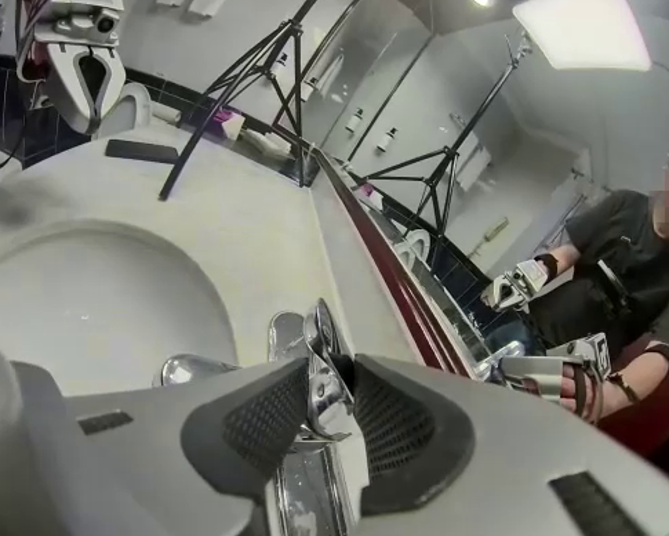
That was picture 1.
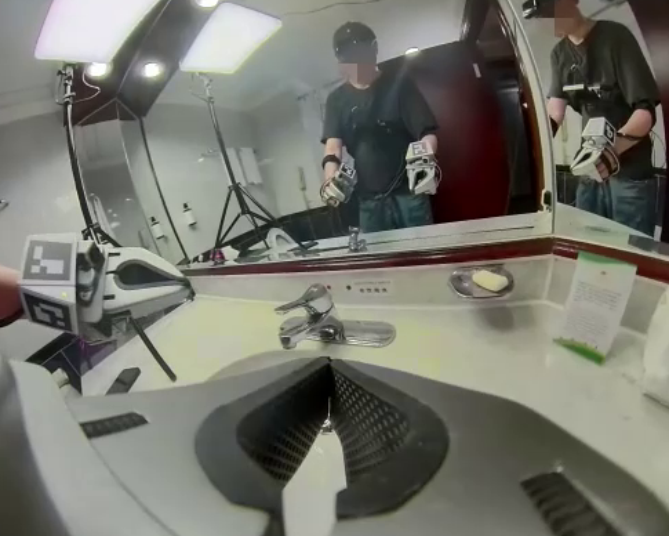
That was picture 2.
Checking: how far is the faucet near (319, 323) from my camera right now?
0.38 meters
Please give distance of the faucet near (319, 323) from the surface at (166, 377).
0.42 meters
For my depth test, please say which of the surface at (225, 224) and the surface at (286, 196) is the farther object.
the surface at (286, 196)
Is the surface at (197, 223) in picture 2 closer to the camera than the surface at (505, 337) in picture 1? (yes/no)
no
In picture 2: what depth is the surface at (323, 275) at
0.50 meters
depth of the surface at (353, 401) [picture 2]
0.09 meters
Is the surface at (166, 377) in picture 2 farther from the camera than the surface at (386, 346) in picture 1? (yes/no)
yes
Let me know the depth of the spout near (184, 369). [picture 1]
0.09 meters
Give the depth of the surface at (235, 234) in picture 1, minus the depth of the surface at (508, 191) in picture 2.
-0.86 meters
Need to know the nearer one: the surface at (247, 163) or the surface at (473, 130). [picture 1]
the surface at (247, 163)
